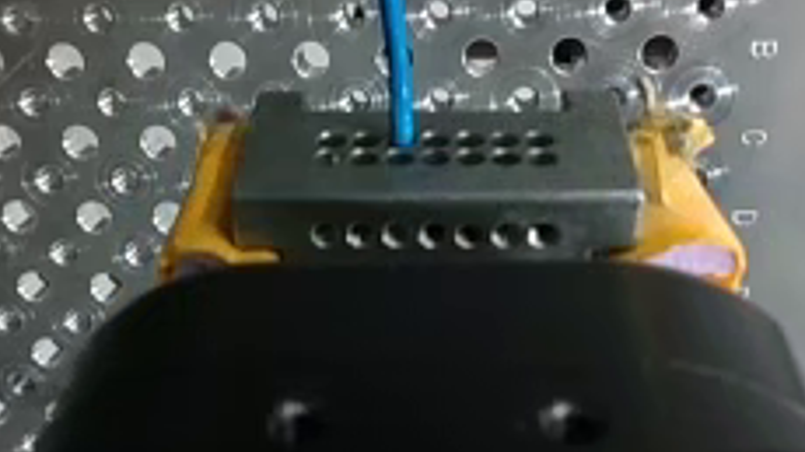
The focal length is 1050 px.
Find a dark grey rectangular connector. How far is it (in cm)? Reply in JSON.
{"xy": [516, 183], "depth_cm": 12.3}
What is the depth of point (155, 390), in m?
0.082
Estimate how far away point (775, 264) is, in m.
0.259
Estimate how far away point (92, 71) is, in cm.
25.6
